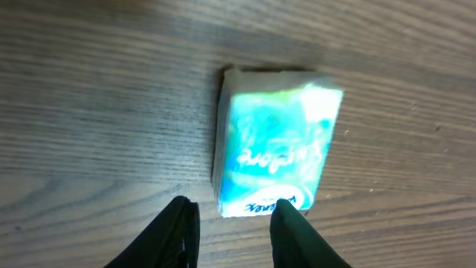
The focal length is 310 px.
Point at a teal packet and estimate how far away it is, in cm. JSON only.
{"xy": [278, 106], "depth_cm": 13.0}
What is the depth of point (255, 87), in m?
0.131
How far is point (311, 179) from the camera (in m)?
0.147
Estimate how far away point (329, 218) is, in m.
0.214
